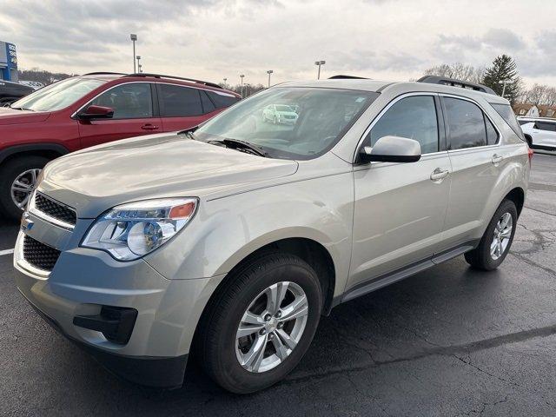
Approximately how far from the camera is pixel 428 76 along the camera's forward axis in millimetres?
4141

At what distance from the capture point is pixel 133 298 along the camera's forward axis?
196 centimetres

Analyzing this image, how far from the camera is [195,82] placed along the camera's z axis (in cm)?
659

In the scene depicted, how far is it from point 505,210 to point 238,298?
335 cm

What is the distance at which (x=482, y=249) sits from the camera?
14.5 ft

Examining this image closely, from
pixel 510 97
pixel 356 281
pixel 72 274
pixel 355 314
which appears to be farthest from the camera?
pixel 510 97

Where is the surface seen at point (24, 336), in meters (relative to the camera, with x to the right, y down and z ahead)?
(-1.65, 0.84, 2.88)

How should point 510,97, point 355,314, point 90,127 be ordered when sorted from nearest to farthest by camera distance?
point 355,314 → point 90,127 → point 510,97

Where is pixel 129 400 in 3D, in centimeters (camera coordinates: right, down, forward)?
(-80, 103, 237)

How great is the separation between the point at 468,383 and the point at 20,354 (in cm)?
275

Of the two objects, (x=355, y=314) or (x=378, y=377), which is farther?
(x=355, y=314)

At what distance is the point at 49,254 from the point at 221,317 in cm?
92

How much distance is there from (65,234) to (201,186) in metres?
0.70

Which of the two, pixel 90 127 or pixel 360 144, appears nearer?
pixel 360 144

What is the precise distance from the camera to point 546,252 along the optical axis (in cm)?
544

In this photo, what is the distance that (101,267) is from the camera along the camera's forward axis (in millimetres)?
1988

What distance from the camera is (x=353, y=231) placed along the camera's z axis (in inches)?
108

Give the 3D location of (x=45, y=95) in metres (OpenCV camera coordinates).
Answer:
(-3.04, -1.47, 5.79)

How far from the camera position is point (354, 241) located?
109 inches

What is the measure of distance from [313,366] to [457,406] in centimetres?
85

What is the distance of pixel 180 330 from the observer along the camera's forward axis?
6.73 feet

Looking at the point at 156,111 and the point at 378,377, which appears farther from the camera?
the point at 156,111

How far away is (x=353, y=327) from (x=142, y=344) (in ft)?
5.84
